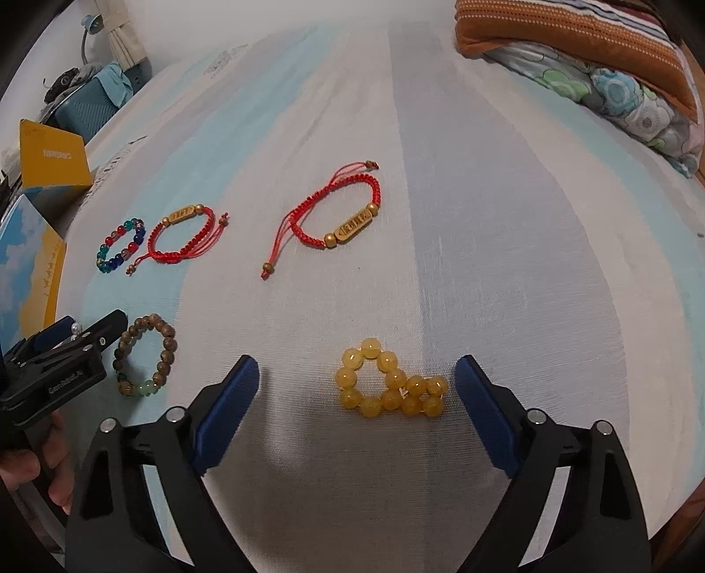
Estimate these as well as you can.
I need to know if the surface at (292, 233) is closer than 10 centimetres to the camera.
nope
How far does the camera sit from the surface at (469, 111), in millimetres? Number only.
268
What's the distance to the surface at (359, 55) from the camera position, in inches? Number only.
17.1
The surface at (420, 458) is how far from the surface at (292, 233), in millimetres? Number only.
147
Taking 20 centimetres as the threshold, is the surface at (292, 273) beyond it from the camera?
nope
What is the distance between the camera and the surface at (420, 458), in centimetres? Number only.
10.5
